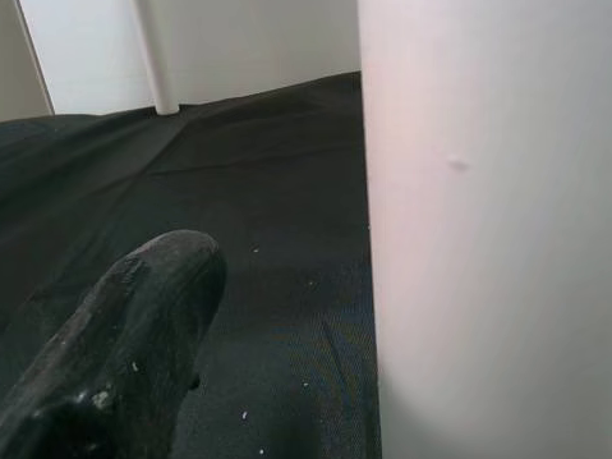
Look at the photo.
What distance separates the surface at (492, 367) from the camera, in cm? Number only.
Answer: 6.0
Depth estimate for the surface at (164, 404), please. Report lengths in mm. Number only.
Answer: 73
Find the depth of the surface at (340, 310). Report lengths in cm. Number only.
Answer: 22.8
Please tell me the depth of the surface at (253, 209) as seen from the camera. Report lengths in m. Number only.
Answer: 0.342
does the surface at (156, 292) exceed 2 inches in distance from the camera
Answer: yes
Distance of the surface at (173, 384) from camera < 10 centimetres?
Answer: yes
